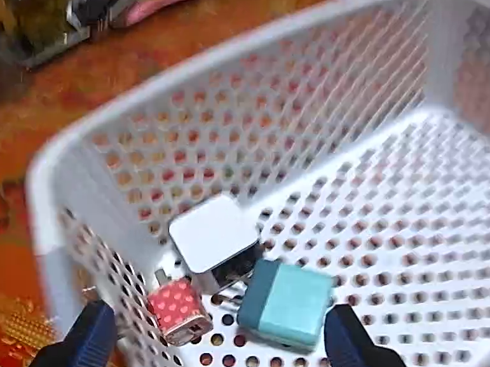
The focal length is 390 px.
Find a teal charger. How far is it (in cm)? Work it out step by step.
Location: (284, 310)
Opposite edges: (272, 345), (297, 265)
Size in pixels = sqrt((297 - 272)^2 + (345 - 265)^2) = 84 px
Actual size: about 4.7 cm
Depth = focal length * actual size / size in pixels = 390 * 4.7 / 84 = 21.8 cm
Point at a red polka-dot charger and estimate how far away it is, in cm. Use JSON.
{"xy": [176, 313], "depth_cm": 21.9}
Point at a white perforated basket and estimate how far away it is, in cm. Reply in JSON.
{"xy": [230, 62], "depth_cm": 20.5}
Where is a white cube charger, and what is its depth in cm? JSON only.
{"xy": [211, 240], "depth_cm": 23.6}
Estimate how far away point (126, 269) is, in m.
0.229
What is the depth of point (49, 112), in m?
0.441
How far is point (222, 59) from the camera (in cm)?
20.3
